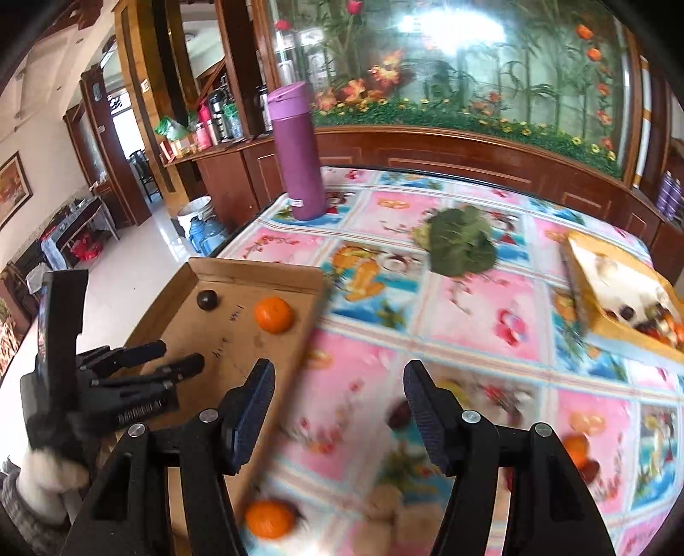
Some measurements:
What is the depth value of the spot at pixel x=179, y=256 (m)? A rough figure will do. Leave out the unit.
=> 1.89
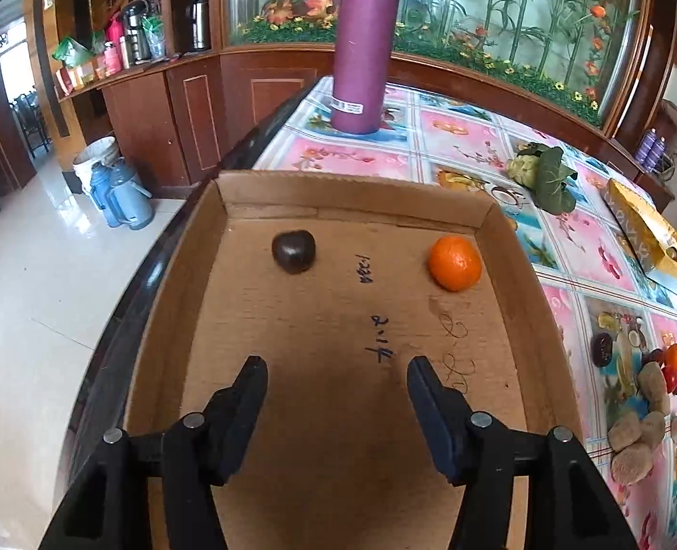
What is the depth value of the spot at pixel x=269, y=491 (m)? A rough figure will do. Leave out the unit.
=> 0.10
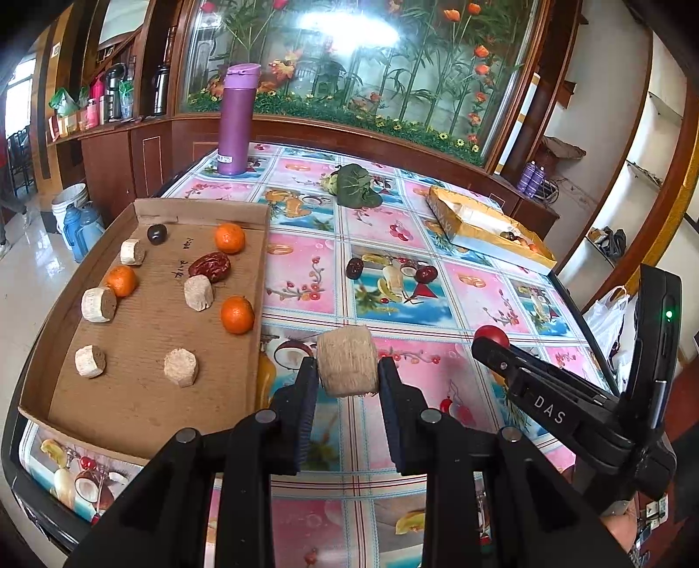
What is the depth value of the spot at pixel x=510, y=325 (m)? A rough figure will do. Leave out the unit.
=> 0.33
